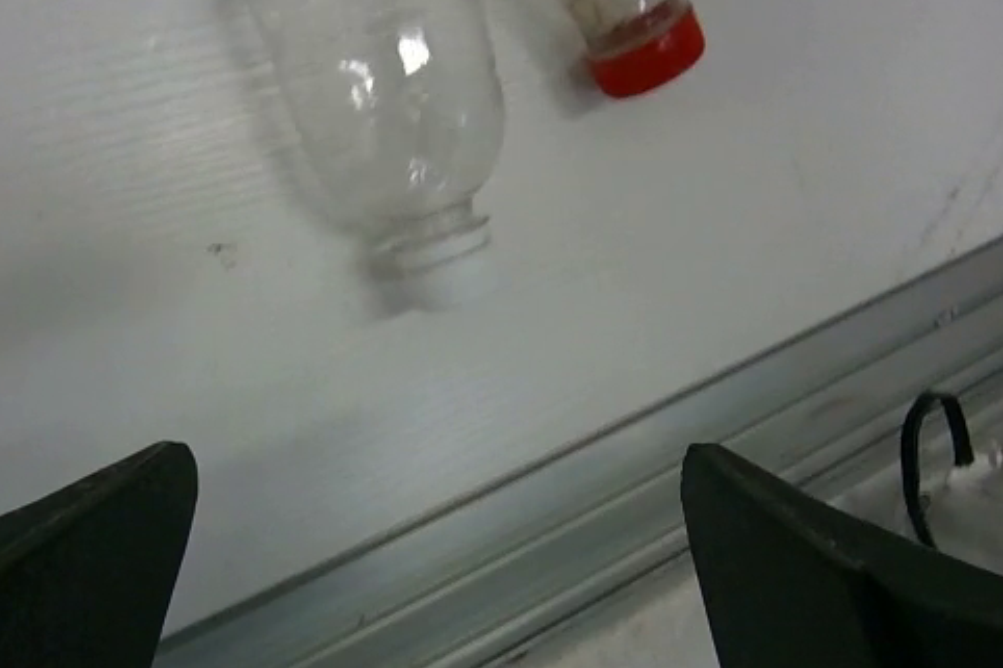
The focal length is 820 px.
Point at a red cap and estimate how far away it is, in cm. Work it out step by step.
Location: (666, 57)
Endpoints: (600, 85), (701, 32)
Span in the image = sqrt((701 - 600)**2 + (85 - 32)**2) = 114 px
Actual span ~ 3.7 cm
Distance = focal length * actual span / span in the image = 820 * 3.7 / 114 = 26.6 cm
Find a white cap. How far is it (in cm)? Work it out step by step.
Location: (446, 271)
Endpoints: (399, 285), (490, 256)
Span in the image = sqrt((490 - 399)**2 + (285 - 256)**2) = 96 px
Actual span ~ 3.0 cm
Distance = focal length * actual span / span in the image = 820 * 3.0 / 96 = 25.6 cm
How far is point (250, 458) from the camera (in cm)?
26.9
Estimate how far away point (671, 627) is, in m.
0.348
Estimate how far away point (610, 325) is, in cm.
31.8
